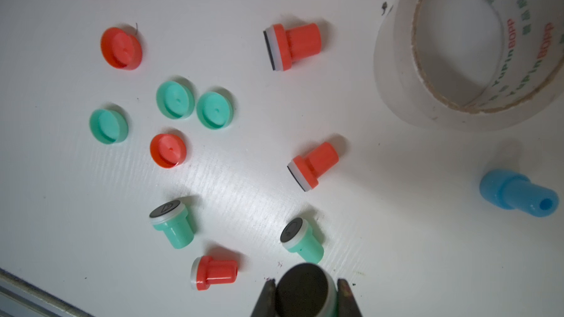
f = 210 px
First claim: the tape roll is closer to the camera than the green cap located at 107,121. Second claim: the green cap located at 107,121 is closer to the camera than the tape roll. Which should be accepted, the second claim or the first claim?
(A) the first claim
(B) the second claim
A

In a Ken Burns effect going from the tape roll to the green cap located at 107,121, does the view drift right or left?
(A) left
(B) right
A

Which side of the gripper, left or right, faces away from the tape roll in the camera image?
(A) left
(B) right
A

If y counts upward from the bottom of the image, does min(y of the green cap located at 107,121, y of the tape roll) equal the y of the green cap located at 107,121?
(A) no
(B) yes
B

As the wrist camera sees it, which direction, right or left, brings the gripper toward contact with the green cap located at 107,121?
(A) left
(B) right
A

